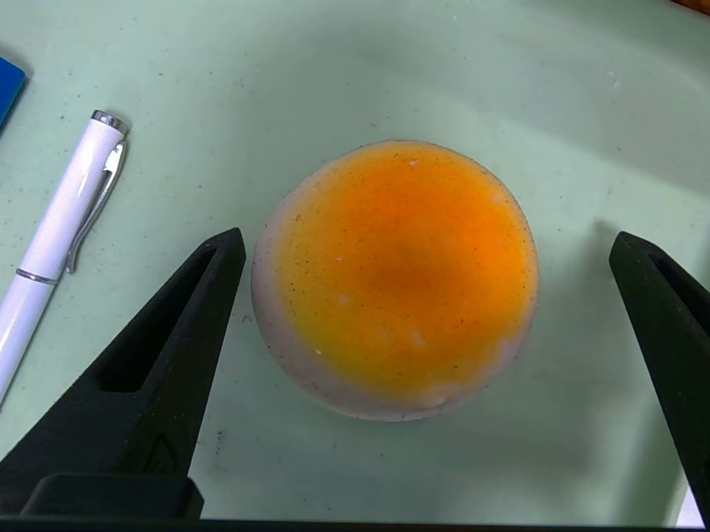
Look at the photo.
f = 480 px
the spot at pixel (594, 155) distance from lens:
5.3 inches.
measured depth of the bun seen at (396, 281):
3.9 inches.
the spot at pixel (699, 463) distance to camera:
3.3 inches.
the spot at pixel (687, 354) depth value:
3.5 inches.
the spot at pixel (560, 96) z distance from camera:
5.5 inches.
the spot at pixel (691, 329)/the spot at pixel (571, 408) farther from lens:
The spot at pixel (571, 408).
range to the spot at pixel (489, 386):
5.0 inches.
